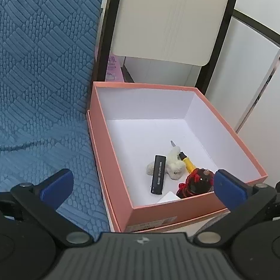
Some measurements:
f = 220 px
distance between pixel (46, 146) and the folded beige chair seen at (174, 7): 457 millimeters.
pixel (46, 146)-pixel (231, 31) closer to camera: Pixel (46, 146).
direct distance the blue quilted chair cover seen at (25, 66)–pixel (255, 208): 534 millimeters.
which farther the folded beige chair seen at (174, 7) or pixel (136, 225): The folded beige chair seen at (174, 7).
